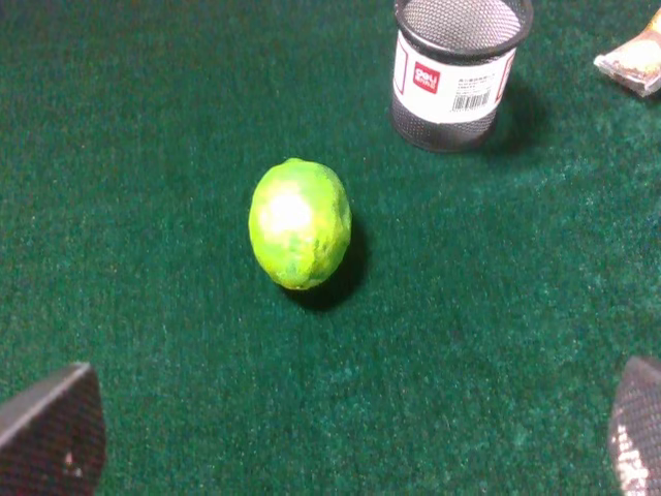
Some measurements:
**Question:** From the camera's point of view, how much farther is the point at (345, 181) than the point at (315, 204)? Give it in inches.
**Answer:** 3.5 in

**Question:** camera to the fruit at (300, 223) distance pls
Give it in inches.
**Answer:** 14.2 in

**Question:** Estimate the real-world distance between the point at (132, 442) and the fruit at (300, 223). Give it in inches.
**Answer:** 6.1 in

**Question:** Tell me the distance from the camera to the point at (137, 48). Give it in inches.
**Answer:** 20.8 in

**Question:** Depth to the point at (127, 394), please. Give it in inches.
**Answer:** 14.5 in

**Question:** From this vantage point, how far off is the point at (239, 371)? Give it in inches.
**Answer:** 14.8 in

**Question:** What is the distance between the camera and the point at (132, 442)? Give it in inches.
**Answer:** 13.9 in

